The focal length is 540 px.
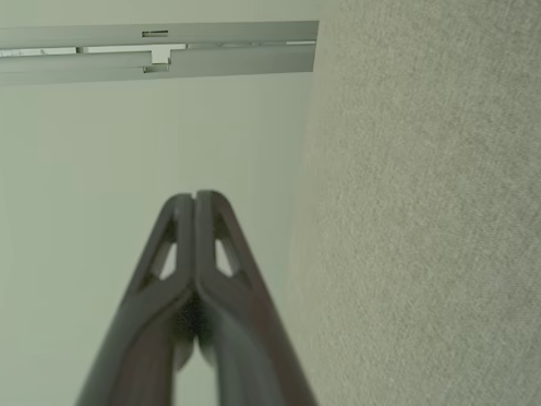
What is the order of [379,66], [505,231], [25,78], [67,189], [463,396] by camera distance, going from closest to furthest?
1. [505,231]
2. [463,396]
3. [379,66]
4. [25,78]
5. [67,189]

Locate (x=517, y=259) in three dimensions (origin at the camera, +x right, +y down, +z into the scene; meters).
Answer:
(0.083, 0.019, 0.203)

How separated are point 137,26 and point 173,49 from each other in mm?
58

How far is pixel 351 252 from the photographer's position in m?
0.34

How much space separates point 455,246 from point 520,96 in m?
0.07

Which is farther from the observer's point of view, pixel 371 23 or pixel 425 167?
pixel 371 23

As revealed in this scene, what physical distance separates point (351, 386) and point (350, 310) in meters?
0.05

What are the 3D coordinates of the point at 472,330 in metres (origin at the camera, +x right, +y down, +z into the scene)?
(0.077, 0.049, 0.230)

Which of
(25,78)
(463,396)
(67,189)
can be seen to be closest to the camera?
(463,396)

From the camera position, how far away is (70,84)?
707 mm

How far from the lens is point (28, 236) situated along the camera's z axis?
2.770 feet

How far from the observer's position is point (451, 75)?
0.23 meters

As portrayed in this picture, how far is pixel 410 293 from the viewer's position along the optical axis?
0.27 m

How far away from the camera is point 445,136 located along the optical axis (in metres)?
0.24

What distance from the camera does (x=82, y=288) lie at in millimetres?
939

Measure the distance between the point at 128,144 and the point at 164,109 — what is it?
0.08 metres

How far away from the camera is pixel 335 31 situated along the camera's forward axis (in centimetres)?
36.3

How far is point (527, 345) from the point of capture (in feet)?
0.66

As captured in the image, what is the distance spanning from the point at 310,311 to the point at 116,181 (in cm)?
48.0

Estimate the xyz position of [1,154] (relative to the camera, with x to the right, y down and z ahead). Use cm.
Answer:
(-39.9, -7.0, 74.7)

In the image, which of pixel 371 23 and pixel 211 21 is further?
pixel 211 21

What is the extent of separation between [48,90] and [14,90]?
47 mm

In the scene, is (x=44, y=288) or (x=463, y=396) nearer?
(x=463, y=396)
